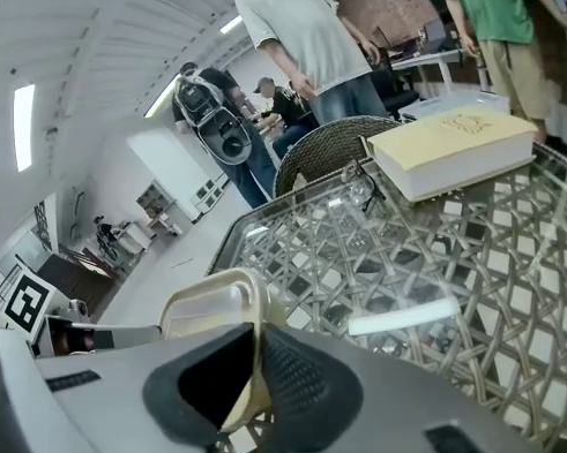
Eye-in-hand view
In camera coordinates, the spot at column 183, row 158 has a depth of 368 centimeters.
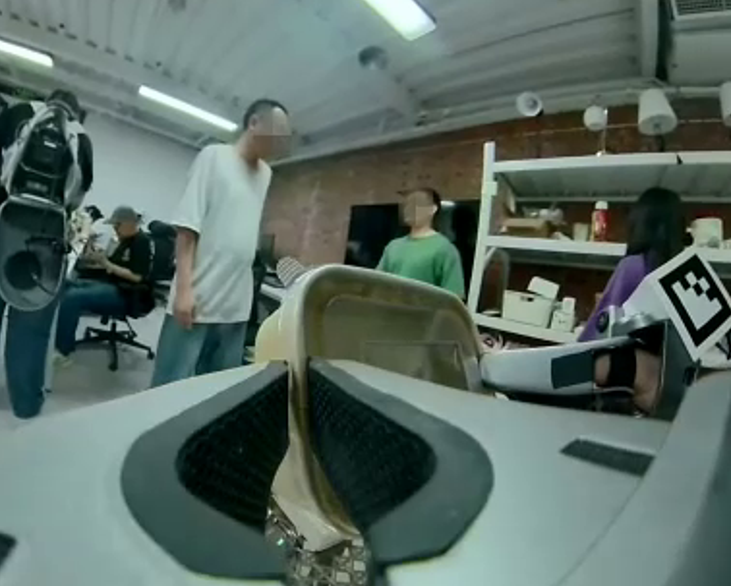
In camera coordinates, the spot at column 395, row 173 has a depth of 283 centimeters.
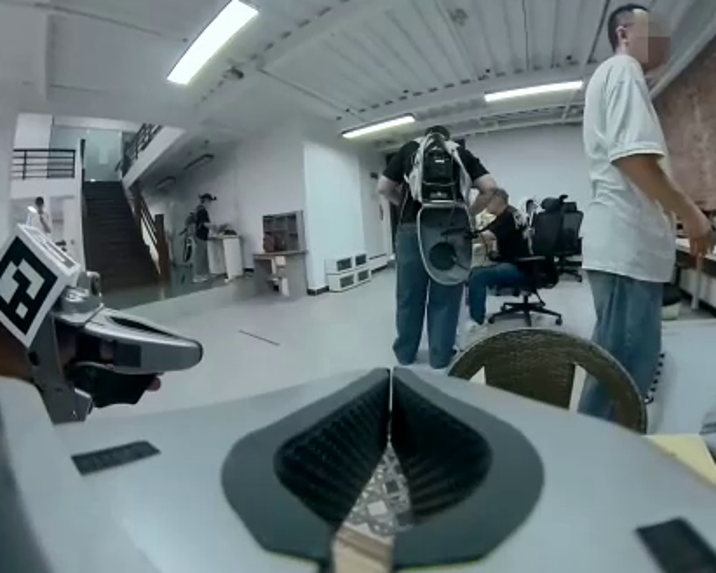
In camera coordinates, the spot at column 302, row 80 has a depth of 260 centimeters.
